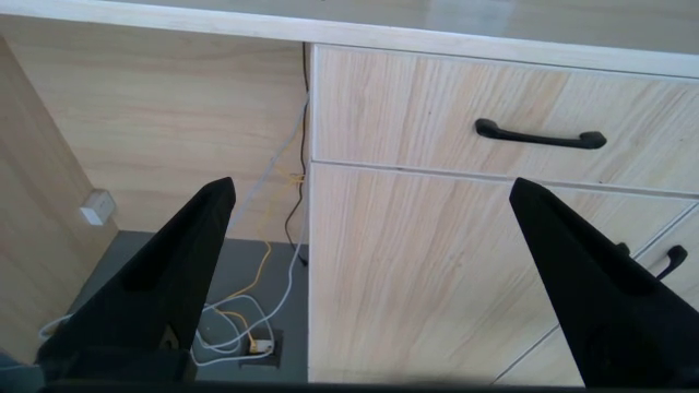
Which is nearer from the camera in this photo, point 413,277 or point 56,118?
point 413,277

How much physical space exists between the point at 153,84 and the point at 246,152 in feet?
0.904

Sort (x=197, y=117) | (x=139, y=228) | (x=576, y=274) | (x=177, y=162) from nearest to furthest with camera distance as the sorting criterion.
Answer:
(x=576, y=274), (x=197, y=117), (x=177, y=162), (x=139, y=228)

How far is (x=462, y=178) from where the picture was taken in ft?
1.287

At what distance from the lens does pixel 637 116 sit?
1.088 ft

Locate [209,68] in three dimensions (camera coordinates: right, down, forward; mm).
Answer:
(-338, -331, 864)

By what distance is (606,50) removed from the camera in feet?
0.957

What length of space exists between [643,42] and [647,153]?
111mm

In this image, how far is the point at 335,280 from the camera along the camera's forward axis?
1.828 feet

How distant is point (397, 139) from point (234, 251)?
3.449 feet

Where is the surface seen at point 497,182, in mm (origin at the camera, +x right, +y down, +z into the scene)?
(153, -28, 395)

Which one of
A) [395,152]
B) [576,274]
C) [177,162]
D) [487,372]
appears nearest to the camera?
[576,274]

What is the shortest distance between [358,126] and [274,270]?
0.978 metres

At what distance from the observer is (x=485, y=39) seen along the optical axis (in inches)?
11.32

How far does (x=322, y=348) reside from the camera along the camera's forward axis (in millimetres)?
767

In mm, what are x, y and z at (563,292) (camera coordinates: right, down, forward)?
(58, 23, 104)

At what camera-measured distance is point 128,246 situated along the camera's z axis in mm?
1276

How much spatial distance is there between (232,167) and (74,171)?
18.22 inches

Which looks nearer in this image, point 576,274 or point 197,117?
point 576,274

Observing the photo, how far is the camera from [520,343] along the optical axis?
693 millimetres

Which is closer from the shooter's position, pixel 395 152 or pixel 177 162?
pixel 395 152

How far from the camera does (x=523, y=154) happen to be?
36.6 cm

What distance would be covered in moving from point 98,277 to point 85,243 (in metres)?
0.122
